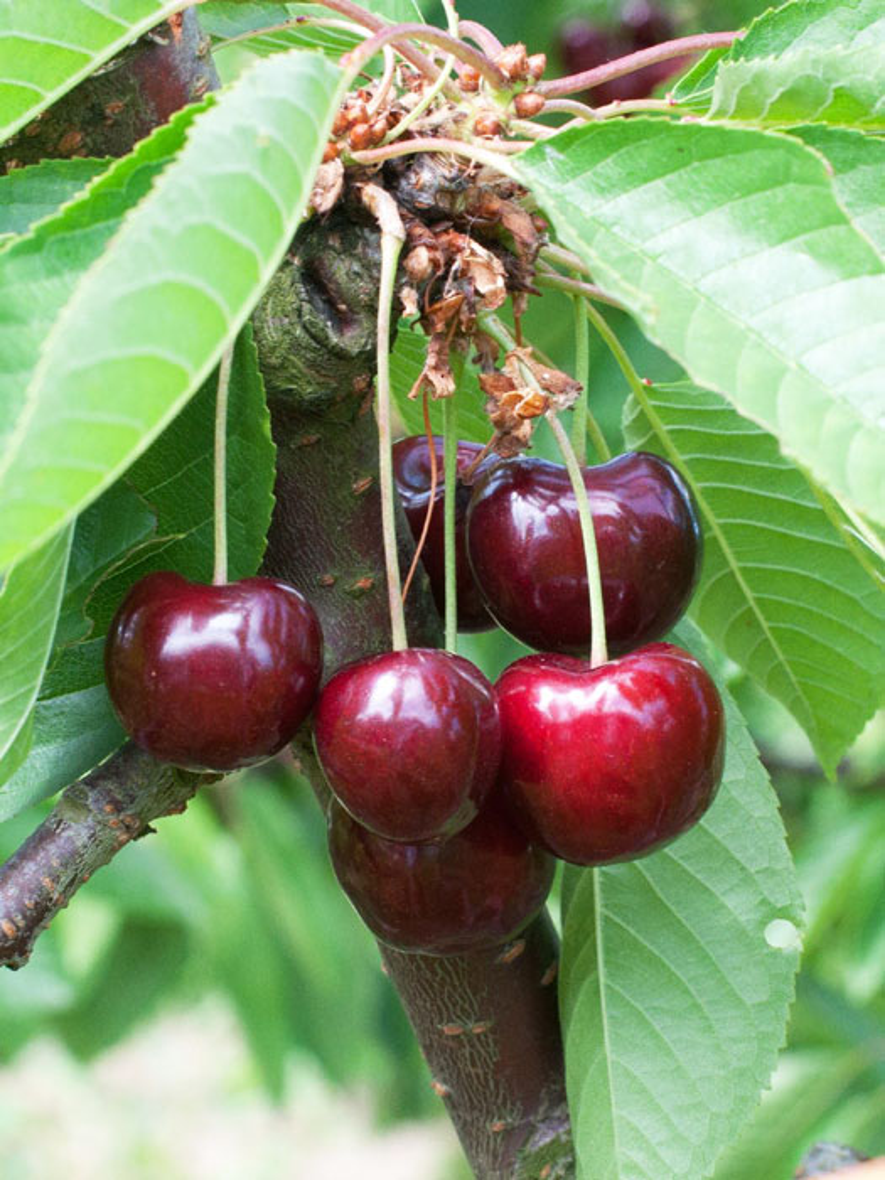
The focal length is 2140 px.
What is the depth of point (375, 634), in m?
0.256
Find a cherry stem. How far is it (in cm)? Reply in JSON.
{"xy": [383, 396], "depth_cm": 22.3}
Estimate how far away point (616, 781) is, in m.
0.224
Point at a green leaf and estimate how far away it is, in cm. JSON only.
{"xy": [681, 985], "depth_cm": 26.6}
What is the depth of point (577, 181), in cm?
21.1
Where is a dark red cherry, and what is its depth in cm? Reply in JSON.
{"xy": [555, 560], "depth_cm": 23.7}
